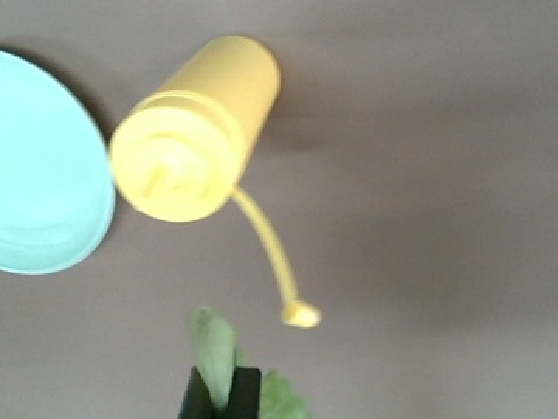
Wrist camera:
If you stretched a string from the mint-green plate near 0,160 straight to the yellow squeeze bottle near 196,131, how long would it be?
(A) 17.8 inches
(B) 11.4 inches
B
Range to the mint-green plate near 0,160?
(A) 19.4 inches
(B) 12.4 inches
A
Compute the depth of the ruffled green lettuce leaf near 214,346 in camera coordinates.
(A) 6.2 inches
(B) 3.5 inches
A
